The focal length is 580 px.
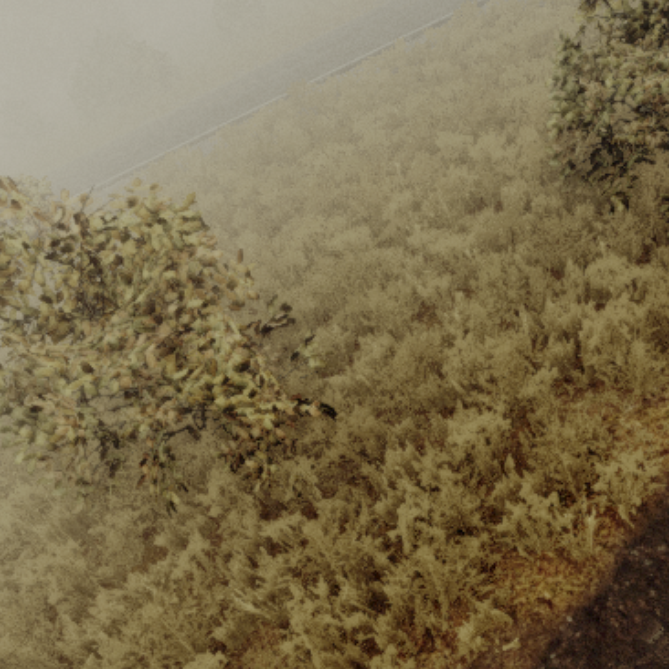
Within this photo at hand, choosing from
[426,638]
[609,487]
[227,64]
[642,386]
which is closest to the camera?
[426,638]

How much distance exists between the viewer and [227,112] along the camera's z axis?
748 inches

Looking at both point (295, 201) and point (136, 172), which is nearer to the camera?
point (295, 201)

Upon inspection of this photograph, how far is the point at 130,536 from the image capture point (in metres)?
5.45

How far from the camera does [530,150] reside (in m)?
7.22

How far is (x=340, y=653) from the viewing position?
12.6 feet

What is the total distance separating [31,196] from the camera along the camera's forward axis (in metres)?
11.6

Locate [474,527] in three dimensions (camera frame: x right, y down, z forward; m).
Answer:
(1.05, 1.44, 4.19)

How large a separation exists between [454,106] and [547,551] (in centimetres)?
820

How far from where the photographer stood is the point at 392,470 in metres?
4.60

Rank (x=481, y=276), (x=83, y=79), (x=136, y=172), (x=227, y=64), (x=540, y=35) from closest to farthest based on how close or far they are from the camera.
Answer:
1. (x=481, y=276)
2. (x=540, y=35)
3. (x=136, y=172)
4. (x=227, y=64)
5. (x=83, y=79)

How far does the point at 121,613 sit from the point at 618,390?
14.7 feet

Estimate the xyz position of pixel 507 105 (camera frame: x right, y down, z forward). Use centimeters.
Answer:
(269, -349, 914)

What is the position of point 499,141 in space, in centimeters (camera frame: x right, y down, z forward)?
(232, -265, 821)

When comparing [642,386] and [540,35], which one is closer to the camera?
[642,386]

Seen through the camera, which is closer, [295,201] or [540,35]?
[295,201]

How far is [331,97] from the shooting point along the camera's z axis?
13.7m

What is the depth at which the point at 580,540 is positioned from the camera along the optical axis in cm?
355

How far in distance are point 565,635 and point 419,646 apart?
938 mm

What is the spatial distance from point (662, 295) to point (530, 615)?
2.66m

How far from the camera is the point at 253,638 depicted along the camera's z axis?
4.29m

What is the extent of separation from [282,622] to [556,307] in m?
3.48
